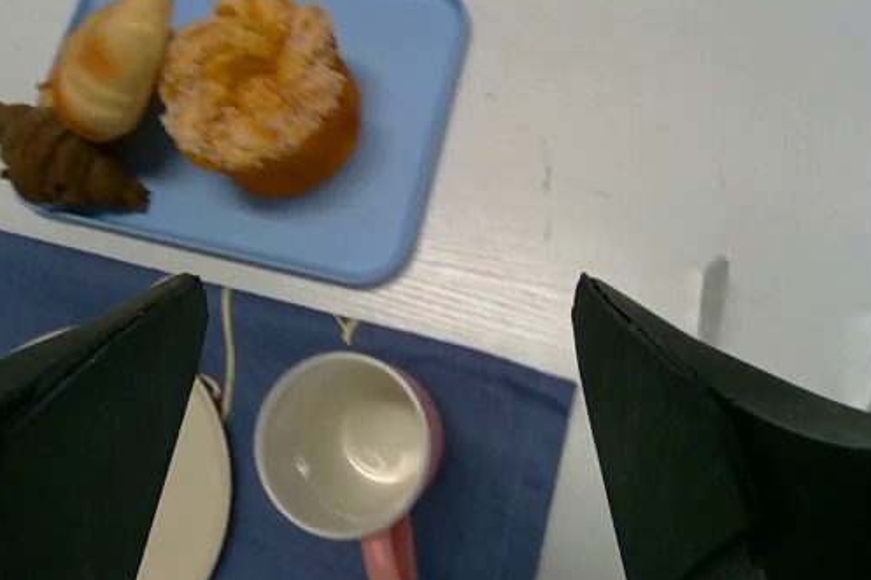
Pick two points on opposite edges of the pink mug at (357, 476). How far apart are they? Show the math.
Real span ~ 8.1 cm
Endpoints: (255, 457), (424, 489)
Span in the image = sqrt((424 - 255)**2 + (489 - 457)**2) = 172 px
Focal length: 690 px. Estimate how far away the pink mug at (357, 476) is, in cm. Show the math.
Distance from the camera = focal length * real span / span in the image = 690 * 8.1 / 172 = 32.5 cm
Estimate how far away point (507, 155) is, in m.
0.448
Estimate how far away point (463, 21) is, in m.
0.475
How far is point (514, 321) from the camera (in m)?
0.417
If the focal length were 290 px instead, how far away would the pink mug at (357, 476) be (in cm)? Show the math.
Distance from the camera = focal length * real span / span in the image = 290 * 8.1 / 172 = 13.7 cm
